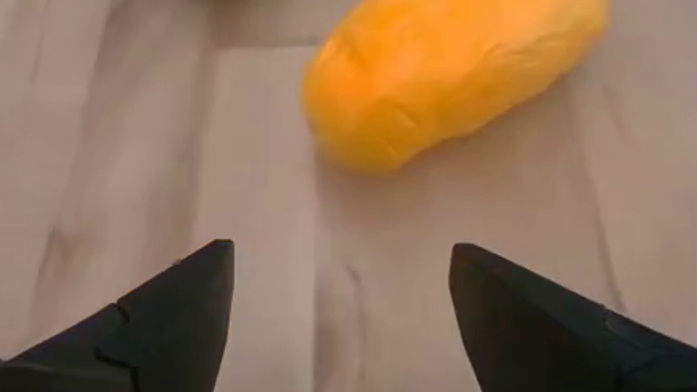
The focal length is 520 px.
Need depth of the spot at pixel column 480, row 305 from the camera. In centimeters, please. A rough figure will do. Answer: The spot at pixel column 480, row 305 appears at a camera distance of 9 cm.
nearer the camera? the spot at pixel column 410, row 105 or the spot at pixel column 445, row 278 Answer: In the depth comparison of the spot at pixel column 410, row 105 and the spot at pixel column 445, row 278, the closer one is the spot at pixel column 410, row 105.
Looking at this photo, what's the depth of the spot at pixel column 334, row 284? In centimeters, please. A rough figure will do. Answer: Relative to the camera, the spot at pixel column 334, row 284 sits at a depth of 16 cm.
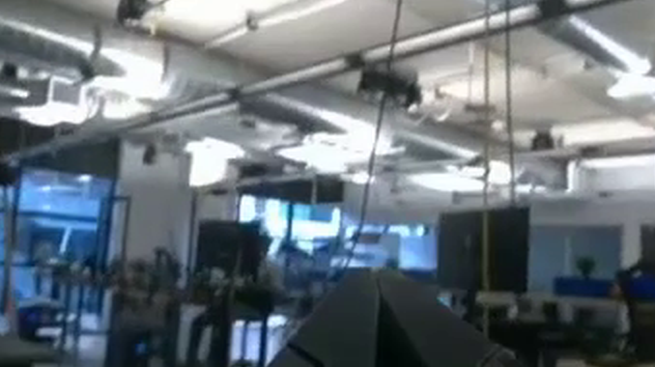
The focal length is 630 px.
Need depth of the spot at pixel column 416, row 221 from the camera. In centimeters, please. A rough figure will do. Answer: The spot at pixel column 416, row 221 appears at a camera distance of 480 cm.
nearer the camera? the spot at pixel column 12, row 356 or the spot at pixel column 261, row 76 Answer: In the depth comparison of the spot at pixel column 12, row 356 and the spot at pixel column 261, row 76, the closer one is the spot at pixel column 12, row 356.
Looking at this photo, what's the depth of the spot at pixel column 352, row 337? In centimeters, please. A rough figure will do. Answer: Relative to the camera, the spot at pixel column 352, row 337 sits at a depth of 8 cm.
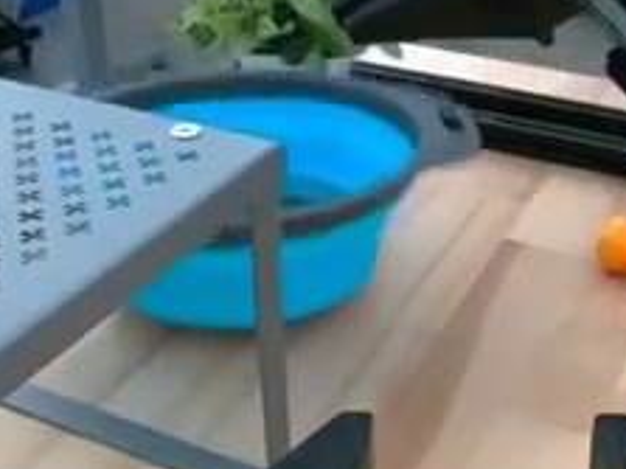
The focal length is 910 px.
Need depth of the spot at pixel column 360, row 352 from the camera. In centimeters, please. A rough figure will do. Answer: The spot at pixel column 360, row 352 appears at a camera distance of 45 cm.
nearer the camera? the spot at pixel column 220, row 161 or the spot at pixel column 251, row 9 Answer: In the depth comparison of the spot at pixel column 220, row 161 and the spot at pixel column 251, row 9, the closer one is the spot at pixel column 220, row 161.
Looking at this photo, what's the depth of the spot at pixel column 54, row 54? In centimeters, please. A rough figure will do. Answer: Relative to the camera, the spot at pixel column 54, row 54 sits at a depth of 330 cm.
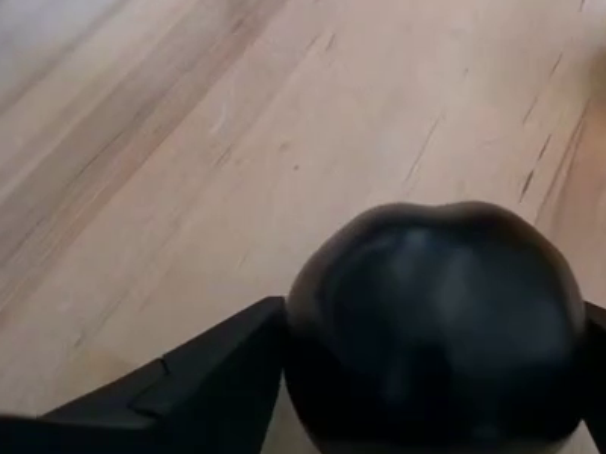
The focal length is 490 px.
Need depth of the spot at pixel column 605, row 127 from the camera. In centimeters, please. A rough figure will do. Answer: The spot at pixel column 605, row 127 appears at a camera distance of 15 cm.
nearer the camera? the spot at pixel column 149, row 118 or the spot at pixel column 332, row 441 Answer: In the depth comparison of the spot at pixel column 149, row 118 and the spot at pixel column 332, row 441, the closer one is the spot at pixel column 332, row 441.
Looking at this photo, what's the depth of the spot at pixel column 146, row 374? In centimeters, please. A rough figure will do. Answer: Relative to the camera, the spot at pixel column 146, row 374 sits at a depth of 7 cm.
